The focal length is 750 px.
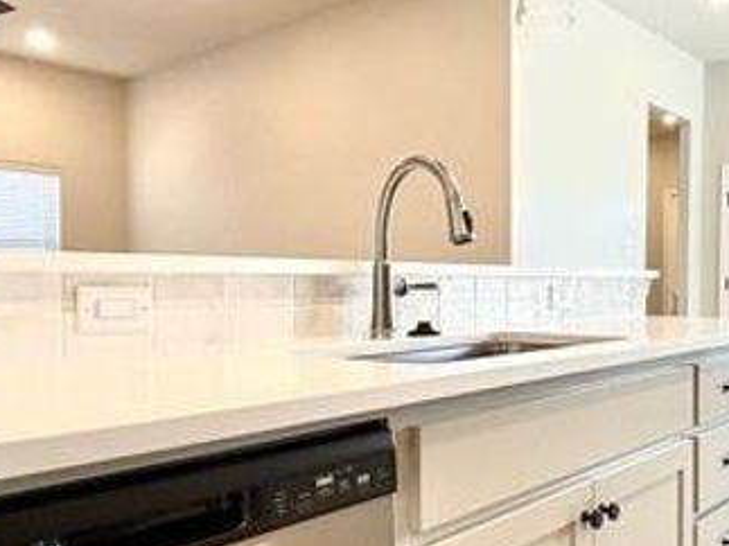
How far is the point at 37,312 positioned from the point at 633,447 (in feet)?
3.43

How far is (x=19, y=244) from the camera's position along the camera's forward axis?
284 inches

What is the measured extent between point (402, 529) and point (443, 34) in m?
3.74

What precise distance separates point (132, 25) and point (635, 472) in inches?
217

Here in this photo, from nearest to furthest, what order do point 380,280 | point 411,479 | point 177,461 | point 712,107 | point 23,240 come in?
point 177,461, point 411,479, point 380,280, point 712,107, point 23,240

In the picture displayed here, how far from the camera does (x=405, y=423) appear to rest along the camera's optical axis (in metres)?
0.97

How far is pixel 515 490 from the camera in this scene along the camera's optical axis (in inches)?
43.3

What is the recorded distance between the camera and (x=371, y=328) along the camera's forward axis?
1804 mm

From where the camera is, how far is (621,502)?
1304mm

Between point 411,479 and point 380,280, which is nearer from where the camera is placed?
point 411,479

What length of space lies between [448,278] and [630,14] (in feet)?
11.7

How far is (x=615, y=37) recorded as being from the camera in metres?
4.79

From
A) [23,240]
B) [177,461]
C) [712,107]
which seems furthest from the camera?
[23,240]

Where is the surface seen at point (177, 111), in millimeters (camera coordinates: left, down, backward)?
(1450, -1318, -6788)

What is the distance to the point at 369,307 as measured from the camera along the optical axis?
185 centimetres

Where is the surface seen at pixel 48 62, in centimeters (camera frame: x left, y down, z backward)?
(254, -175, -713)

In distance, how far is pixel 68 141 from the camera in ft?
24.0

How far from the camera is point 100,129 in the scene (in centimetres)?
747

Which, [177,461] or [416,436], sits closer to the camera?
[177,461]

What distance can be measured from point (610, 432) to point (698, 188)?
17.0 ft

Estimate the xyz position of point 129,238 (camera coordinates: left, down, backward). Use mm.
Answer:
(2054, -292, -7590)

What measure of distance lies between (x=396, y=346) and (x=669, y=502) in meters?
0.68

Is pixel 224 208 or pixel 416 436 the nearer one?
pixel 416 436
